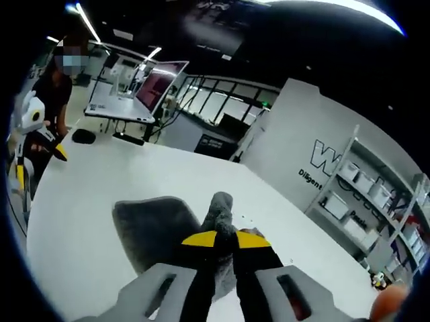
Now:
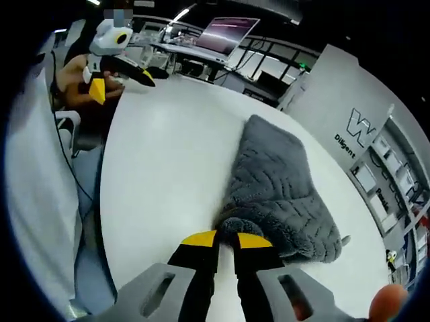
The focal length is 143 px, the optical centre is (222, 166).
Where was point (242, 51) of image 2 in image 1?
[207, 93]
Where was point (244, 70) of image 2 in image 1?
[206, 113]
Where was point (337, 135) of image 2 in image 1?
[301, 170]
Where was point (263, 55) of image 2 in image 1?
[227, 96]
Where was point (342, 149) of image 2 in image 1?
[308, 183]
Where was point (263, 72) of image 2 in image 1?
[225, 114]
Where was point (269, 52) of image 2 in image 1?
[232, 93]
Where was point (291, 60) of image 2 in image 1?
[253, 99]
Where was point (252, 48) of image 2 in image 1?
[218, 89]
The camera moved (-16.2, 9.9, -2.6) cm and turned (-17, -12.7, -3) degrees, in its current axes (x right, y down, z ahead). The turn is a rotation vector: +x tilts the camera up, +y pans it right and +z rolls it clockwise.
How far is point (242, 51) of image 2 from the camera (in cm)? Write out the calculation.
In image 1: (207, 93)
Lens distortion: too large to triangulate
Estimated depth ≈ 403.8 cm
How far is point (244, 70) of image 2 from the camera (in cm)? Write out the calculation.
In image 1: (206, 113)
Lens distortion: too large to triangulate
Estimated depth ≈ 410.1 cm
